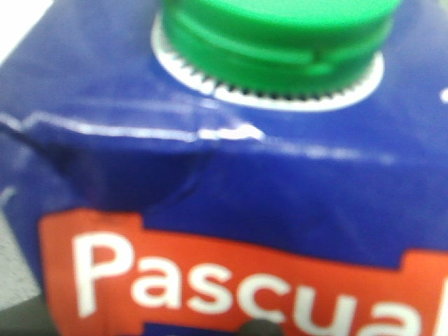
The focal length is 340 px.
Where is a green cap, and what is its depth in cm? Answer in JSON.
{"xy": [273, 29], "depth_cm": 3.3}
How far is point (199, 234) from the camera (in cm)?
3.5
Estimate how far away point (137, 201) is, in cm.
3.5
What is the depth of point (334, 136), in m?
0.03
